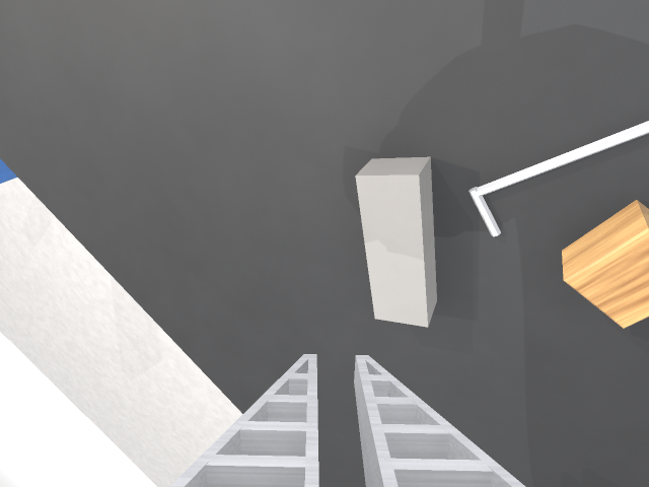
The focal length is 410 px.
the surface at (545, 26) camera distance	17.3 cm
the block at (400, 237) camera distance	22.2 cm
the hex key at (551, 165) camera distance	19.4 cm
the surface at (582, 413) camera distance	26.2 cm
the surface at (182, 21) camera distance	24.1 cm
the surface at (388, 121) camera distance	22.0 cm
